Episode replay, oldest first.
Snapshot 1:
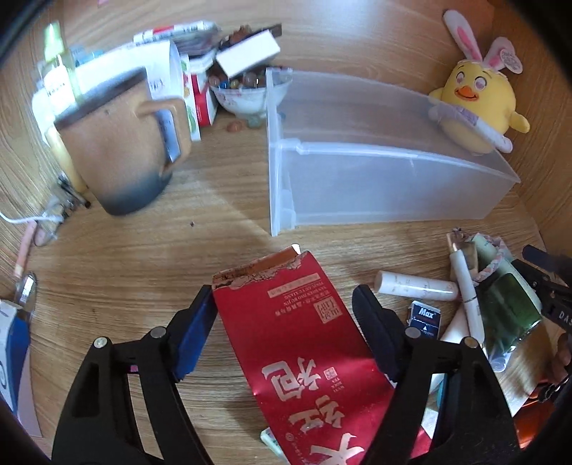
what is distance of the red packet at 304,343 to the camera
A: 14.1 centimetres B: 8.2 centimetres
B
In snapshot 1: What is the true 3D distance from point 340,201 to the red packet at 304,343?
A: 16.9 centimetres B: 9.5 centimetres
B
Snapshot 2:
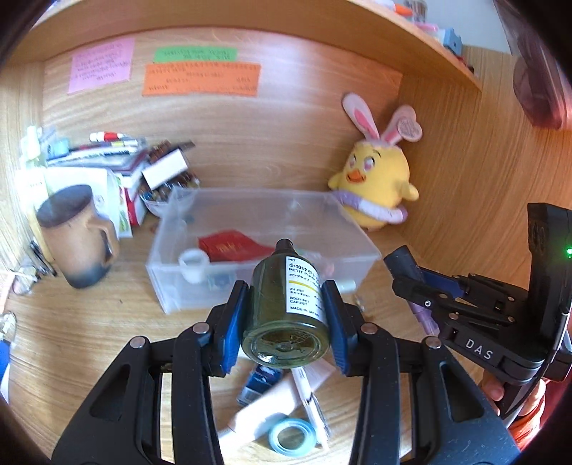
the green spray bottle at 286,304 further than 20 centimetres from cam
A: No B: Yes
A
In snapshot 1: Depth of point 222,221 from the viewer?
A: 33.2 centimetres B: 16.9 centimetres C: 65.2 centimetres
B
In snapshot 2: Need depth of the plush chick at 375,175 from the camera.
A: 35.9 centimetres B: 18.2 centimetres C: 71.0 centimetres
A
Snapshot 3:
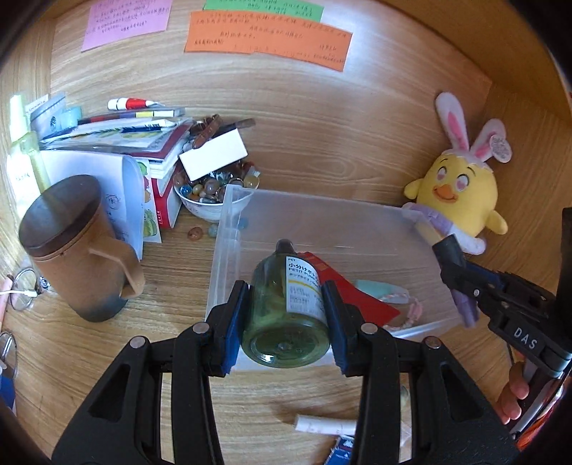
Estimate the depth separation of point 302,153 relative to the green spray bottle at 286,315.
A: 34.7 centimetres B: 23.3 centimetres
B
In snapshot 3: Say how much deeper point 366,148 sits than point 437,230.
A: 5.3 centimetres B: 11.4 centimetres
A
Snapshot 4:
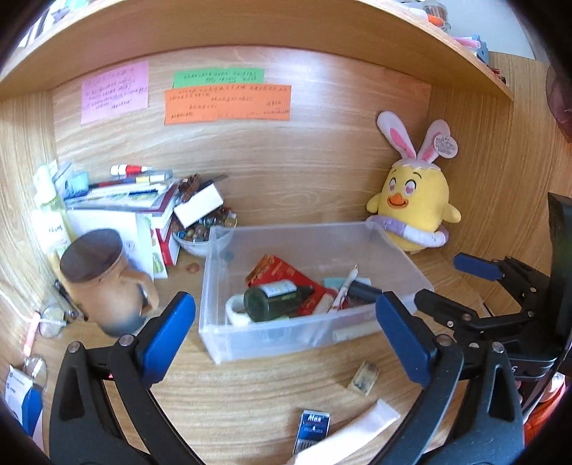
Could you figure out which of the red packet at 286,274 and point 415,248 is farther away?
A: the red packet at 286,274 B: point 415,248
B
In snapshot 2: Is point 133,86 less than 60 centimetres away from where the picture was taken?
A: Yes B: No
A
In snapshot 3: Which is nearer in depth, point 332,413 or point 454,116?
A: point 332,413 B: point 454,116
A
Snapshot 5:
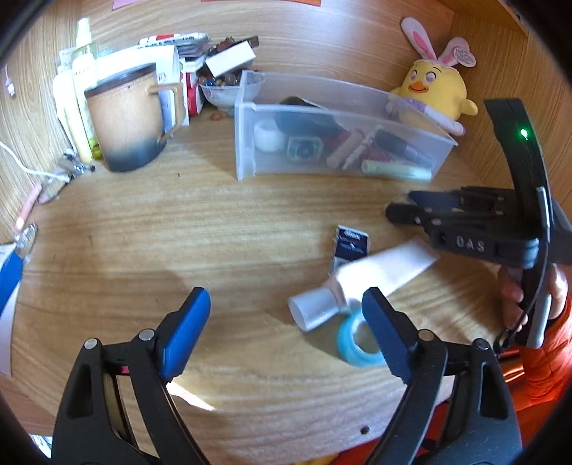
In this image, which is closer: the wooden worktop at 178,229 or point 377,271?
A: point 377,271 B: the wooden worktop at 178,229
A
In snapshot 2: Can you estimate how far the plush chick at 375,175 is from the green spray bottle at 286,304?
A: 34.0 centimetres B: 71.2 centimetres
A
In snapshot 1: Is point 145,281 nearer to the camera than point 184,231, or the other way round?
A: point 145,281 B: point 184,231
A
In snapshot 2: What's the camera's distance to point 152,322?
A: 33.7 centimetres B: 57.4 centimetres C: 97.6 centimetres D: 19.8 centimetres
D
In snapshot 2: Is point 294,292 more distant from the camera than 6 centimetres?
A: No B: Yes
B
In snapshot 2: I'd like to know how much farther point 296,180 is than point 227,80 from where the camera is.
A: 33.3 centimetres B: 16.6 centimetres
B
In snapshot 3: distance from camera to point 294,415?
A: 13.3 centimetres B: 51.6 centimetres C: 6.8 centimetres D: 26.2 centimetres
A
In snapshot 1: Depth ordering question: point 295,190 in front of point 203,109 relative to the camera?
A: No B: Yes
B
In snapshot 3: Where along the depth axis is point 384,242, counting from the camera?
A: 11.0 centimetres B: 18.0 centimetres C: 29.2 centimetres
C
